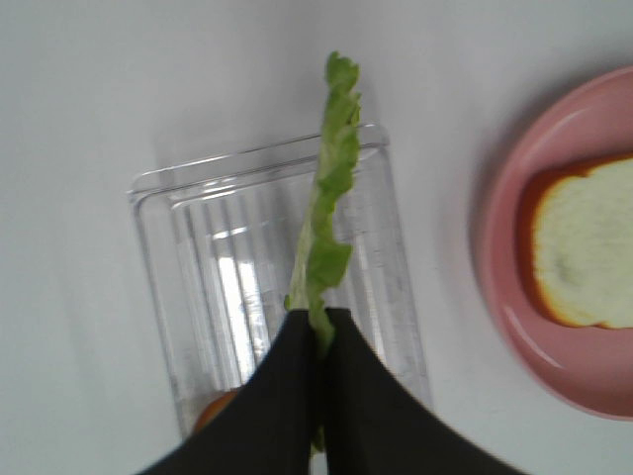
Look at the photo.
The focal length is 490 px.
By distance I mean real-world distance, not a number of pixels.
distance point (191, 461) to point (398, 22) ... 0.290 m
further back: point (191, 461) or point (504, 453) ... point (504, 453)
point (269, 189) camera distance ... 0.301 m
